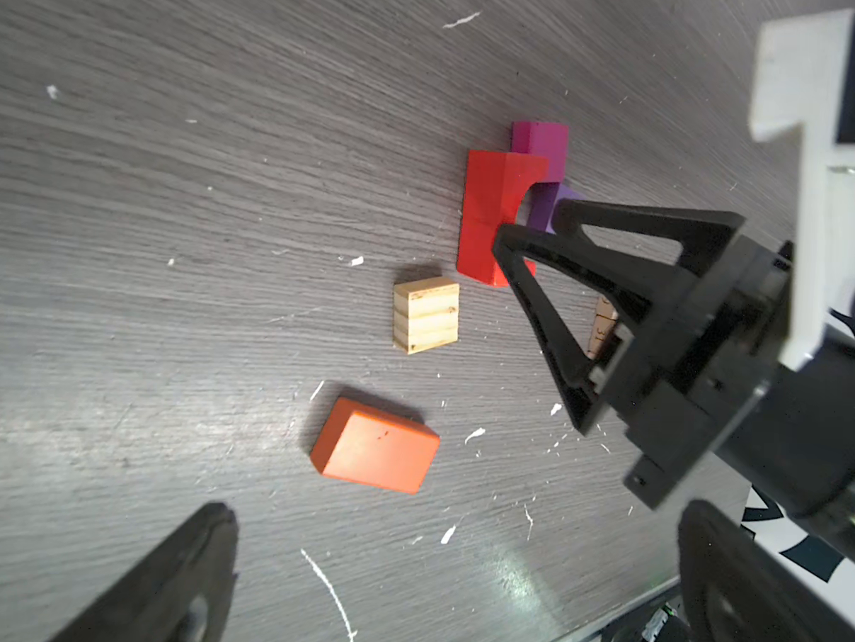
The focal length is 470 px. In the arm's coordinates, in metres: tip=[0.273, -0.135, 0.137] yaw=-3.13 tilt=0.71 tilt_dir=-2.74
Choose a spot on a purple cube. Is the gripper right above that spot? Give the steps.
Purple cube: pixel (536, 139)
Going straight down, the gripper lands at: (250, 338)
Gap right in the picture: about 0.145 m
Gap up in the picture: about 0.073 m
Picture right, in the arm's axes = (cos(yaw), sin(yaw)) = (cos(-3.13), sin(-3.13)) = (-1.000, -0.012)
Picture up, in the arm's axes = (-sin(yaw), cos(yaw)) = (0.012, -1.000)
Move = gap right * picture right + gap up * picture up = 0.145 * (-1.000, -0.012) + 0.073 * (0.012, -1.000) = (-0.144, -0.075) m
Goal = tip + move = (0.273, -0.135) + (-0.144, -0.075) = (0.129, -0.210) m
Length of the move = sqrt((-0.144)^2 + (-0.075)^2) = 0.162 m
Lined up (within 0.02 m)? 0.162 >= 0.02, so no
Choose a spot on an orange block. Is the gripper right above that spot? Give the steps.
Orange block: pixel (375, 448)
Going straight down, the gripper lands at: (250, 338)
Gap right in the picture: about 0.047 m
Gap up in the picture: about -0.060 m
Picture right, in the arm's axes = (cos(yaw), sin(yaw)) = (cos(-3.13), sin(-3.13)) = (-1.000, -0.012)
Picture up, in the arm's axes = (-sin(yaw), cos(yaw)) = (0.012, -1.000)
Move = gap right * picture right + gap up * picture up = 0.047 * (-1.000, -0.012) + (-0.060) * (0.012, -1.000) = (-0.048, 0.059) m
Goal = tip + move = (0.273, -0.135) + (-0.048, 0.059) = (0.225, -0.076) m
Length of the move = sqrt((-0.048)^2 + 0.059^2) = 0.076 m
Lined up (within 0.02 m)? 0.076 >= 0.02, so no
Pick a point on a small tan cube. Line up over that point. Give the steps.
Small tan cube: pixel (427, 298)
Going straight down, the gripper lands at: (250, 338)
Gap right in the picture: about 0.078 m
Gap up in the picture: about 0.004 m
Picture right, in the arm's axes = (cos(yaw), sin(yaw)) = (cos(-3.13), sin(-3.13)) = (-1.000, -0.012)
Picture up, in the arm's axes = (-sin(yaw), cos(yaw)) = (0.012, -1.000)
Move = gap right * picture right + gap up * picture up = 0.078 * (-1.000, -0.012) + 0.004 * (0.012, -1.000) = (-0.078, -0.005) m
Goal = tip + move = (0.273, -0.135) + (-0.078, -0.005) = (0.195, -0.140) m
Length of the move = sqrt((-0.078)^2 + (-0.005)^2) = 0.078 m
Already lined up (within 0.02 m)? 0.078 >= 0.02, so no
